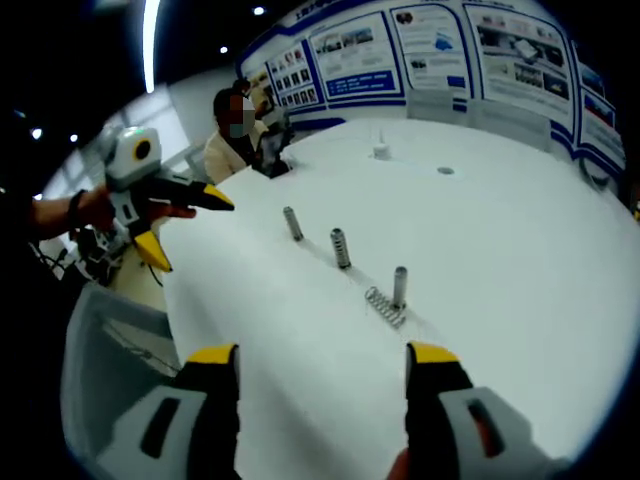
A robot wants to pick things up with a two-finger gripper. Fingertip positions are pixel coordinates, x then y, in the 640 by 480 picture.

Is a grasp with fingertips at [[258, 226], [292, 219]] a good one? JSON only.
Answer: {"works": false, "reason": "slips"}

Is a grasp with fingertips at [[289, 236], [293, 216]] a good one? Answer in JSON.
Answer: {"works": true}

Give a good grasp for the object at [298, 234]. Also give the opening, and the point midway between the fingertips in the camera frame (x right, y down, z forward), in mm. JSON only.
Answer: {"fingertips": [[276, 230], [311, 220]], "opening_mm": 55, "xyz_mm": [-44, -33, 313]}

